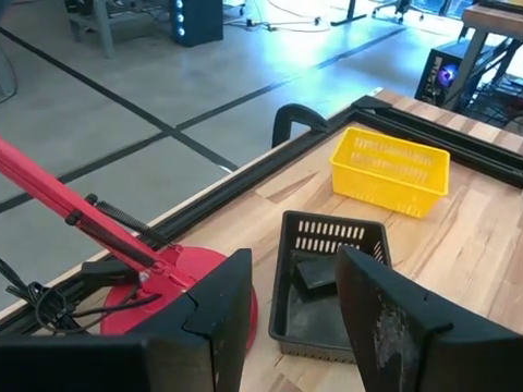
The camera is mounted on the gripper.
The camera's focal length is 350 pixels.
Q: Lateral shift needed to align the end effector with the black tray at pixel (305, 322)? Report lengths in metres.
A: right 0.029 m
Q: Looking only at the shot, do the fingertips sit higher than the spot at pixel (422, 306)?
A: yes
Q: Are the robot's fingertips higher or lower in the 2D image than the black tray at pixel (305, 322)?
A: higher
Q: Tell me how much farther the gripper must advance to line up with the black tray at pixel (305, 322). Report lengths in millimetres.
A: 192 mm
